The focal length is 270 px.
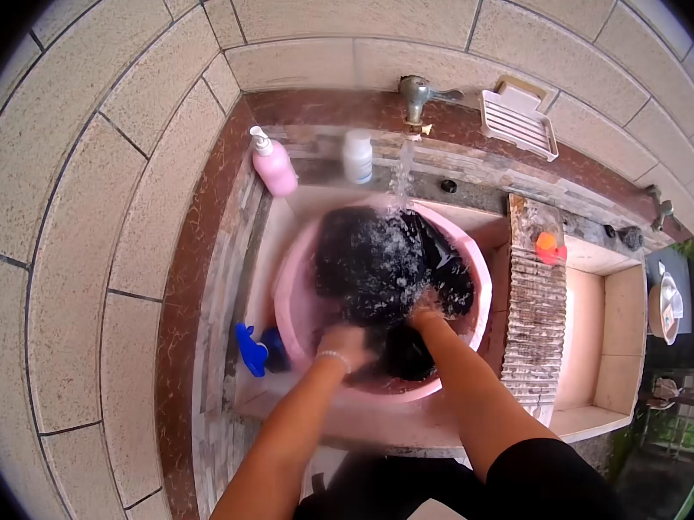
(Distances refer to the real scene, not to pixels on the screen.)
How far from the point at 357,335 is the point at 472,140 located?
41.4 centimetres

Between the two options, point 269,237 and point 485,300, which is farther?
point 269,237

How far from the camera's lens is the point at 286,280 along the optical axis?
1.670 ft

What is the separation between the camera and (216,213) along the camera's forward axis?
1.323 feet

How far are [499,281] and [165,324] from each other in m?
0.784

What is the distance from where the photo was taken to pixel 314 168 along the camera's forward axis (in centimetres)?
59.0

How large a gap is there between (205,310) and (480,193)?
1.971 ft

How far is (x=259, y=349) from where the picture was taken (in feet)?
1.438

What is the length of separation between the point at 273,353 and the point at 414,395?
34.0cm

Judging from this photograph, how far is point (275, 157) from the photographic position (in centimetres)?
44.9

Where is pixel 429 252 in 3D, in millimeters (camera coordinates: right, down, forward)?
(163, -15, 513)

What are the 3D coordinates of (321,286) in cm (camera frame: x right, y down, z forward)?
(-4.7, 4.9, 49.2)

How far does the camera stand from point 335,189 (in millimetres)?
593

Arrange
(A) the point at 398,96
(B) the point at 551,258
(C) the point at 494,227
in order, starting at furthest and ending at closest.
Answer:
(C) the point at 494,227
(B) the point at 551,258
(A) the point at 398,96

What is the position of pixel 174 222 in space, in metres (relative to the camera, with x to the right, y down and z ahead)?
(-0.233, -0.053, 0.305)

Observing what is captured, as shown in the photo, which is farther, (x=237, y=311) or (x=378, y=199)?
(x=378, y=199)

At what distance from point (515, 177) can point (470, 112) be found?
221 mm

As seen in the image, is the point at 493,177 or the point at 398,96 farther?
the point at 493,177

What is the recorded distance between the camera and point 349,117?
0.423m

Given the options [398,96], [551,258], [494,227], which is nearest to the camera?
[398,96]

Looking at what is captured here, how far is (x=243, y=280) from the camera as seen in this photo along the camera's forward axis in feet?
1.693

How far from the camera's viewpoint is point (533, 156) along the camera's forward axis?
39.2 cm

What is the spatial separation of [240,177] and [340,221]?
0.210 meters
